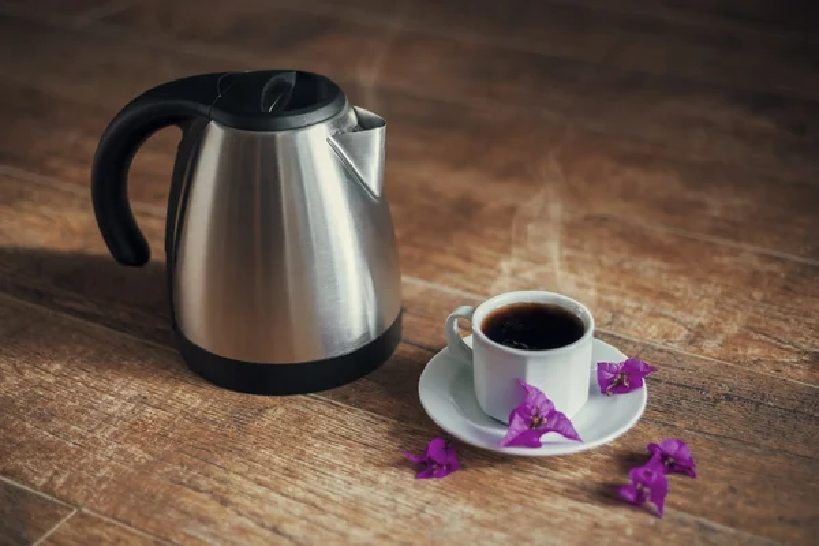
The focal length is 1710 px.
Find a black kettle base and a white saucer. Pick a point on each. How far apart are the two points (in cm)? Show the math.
Black kettle base: at (291, 371), depth ≈ 115.1 cm
White saucer: at (489, 432), depth ≈ 110.3 cm
Gap in the image plane ≈ 13.6 cm
Depth gap = 115.1 − 110.3 = 4.8 cm
Total distance = √(gap in the image plane² + depth gap²) = √(13.6² + 4.8²) = 14.4 cm
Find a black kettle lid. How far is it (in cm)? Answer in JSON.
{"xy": [275, 100], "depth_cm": 112.2}
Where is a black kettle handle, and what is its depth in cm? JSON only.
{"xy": [127, 145], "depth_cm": 115.8}
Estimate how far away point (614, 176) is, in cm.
147.8
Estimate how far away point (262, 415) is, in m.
1.15
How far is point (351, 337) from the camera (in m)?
1.16
